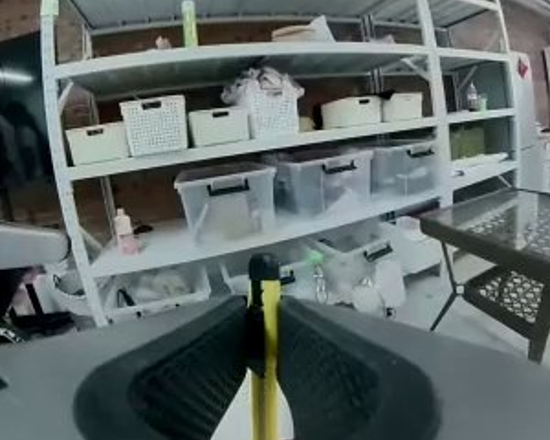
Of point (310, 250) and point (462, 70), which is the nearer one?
point (310, 250)

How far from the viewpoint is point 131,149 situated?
97.2 cm

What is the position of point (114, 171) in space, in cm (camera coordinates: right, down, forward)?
(-63.7, -17.7, 99.3)

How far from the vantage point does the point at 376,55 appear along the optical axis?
130.7cm

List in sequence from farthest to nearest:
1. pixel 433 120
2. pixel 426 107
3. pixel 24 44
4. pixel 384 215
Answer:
1. pixel 426 107
2. pixel 384 215
3. pixel 433 120
4. pixel 24 44

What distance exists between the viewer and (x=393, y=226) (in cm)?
166.2

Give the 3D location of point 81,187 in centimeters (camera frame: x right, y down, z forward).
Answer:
(-121.8, -16.6, 152.6)

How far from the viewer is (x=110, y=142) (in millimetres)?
959

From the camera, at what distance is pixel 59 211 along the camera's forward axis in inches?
60.42

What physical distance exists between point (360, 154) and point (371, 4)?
3.914 feet

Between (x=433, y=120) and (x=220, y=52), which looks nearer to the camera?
(x=220, y=52)

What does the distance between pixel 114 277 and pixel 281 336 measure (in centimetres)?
140.6

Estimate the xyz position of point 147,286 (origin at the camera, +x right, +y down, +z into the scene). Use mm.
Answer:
(-663, 367, 1393)

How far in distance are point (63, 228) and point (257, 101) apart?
1.510m

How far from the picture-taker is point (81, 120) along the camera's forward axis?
1411 millimetres

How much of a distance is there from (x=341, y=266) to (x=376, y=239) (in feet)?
1.590

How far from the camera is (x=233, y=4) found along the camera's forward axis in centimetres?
131.4

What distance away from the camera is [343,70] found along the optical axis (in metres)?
1.667

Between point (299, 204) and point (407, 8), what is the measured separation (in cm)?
170.3

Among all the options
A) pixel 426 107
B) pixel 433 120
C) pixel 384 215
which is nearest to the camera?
pixel 433 120

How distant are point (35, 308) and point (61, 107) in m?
1.265

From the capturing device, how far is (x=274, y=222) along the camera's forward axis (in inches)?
48.36

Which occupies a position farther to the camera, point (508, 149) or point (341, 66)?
point (508, 149)
